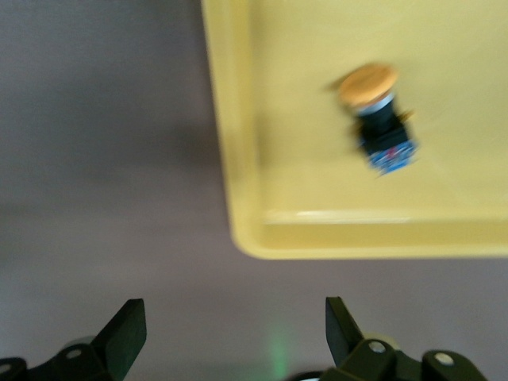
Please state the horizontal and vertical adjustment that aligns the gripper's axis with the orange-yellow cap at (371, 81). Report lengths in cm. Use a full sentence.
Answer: The horizontal and vertical correction to target the orange-yellow cap at (371, 81) is 8.8 centimeters to the right and 12.8 centimeters up.
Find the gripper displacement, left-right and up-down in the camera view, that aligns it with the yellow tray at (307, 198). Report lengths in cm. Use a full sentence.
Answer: Centering the claw on the yellow tray at (307, 198) means moving it 6.1 centimeters to the right and 3.8 centimeters up.
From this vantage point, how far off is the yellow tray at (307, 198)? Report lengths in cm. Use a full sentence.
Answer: The yellow tray at (307, 198) has a depth from the camera of 29.4 centimeters.
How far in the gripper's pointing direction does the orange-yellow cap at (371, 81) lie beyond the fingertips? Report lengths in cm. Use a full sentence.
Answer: For the fingertips to be even with the orange-yellow cap at (371, 81), the arm must advance 5.4 centimeters.
